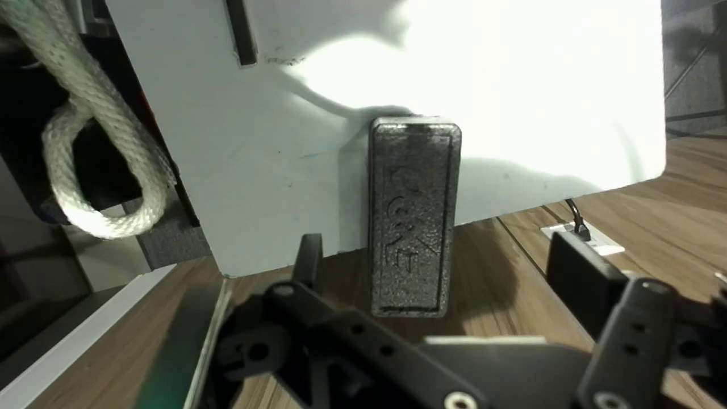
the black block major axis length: 12.4 centimetres
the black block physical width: 4.9 centimetres
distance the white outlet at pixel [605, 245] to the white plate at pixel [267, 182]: 64.8 centimetres
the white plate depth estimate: 27.7 centimetres
